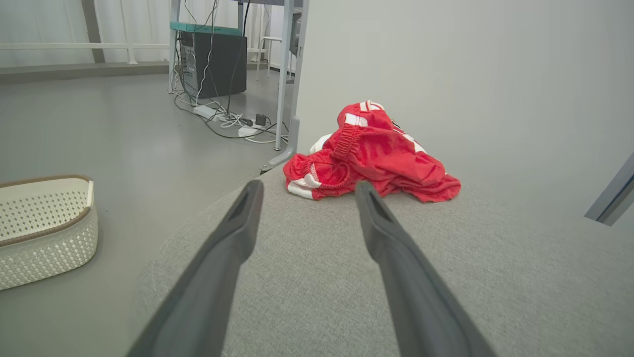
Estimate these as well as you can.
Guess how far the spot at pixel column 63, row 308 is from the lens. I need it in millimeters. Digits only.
484
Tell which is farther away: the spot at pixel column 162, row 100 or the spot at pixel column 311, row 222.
spot at pixel column 162, row 100
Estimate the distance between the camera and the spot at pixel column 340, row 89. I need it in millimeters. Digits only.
886
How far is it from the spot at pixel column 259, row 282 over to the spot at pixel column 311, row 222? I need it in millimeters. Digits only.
93
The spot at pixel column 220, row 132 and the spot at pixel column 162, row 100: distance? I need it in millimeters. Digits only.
790
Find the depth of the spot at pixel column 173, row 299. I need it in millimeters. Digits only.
57
